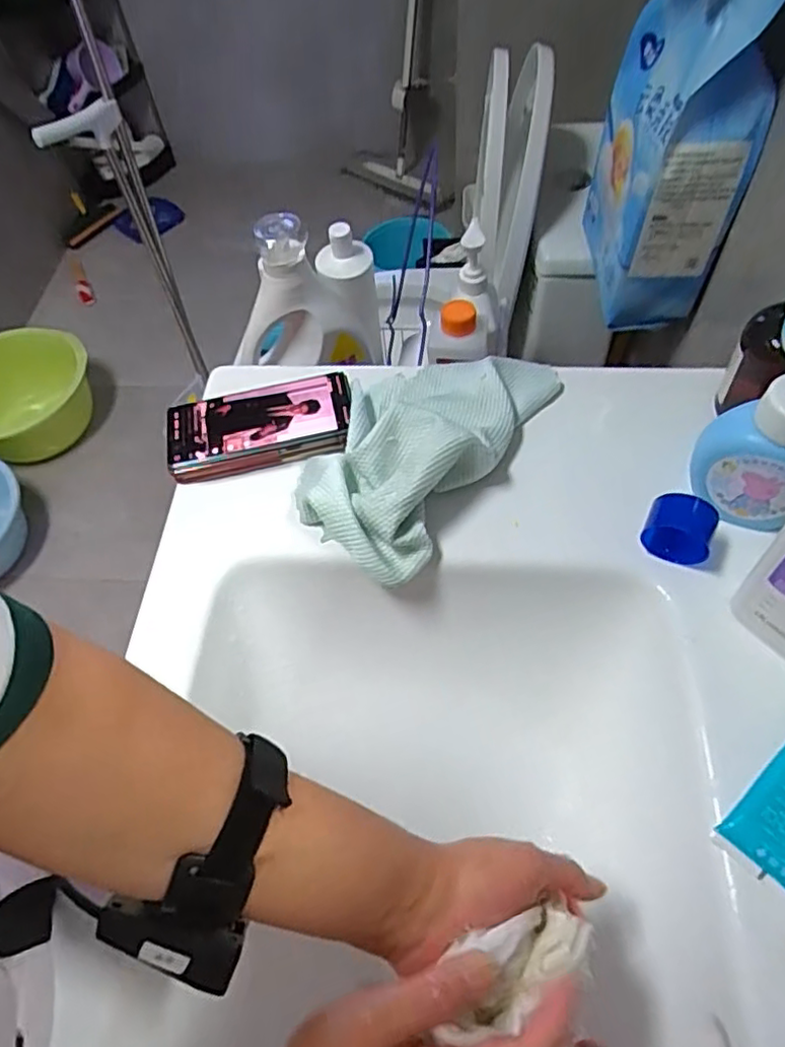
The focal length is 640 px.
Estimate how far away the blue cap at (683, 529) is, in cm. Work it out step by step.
Endpoints: (646, 519), (712, 538)
Physical span ≈ 5.0 cm
Apparent span = sqrt((712 - 646)^2 + (538 - 519)^2) = 69 px
Distance = focal length * physical span / apparent span = 640 * 5.0 / 69 = 46.4 cm
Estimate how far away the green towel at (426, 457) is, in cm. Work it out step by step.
Endpoints: (546, 366), (378, 583)
Physical span ≈ 22.3 cm
Apparent span = sqrt((546 - 378)^2 + (583 - 366)^2) = 274 px
Distance = focal length * physical span / apparent span = 640 * 22.3 / 274 = 52.1 cm
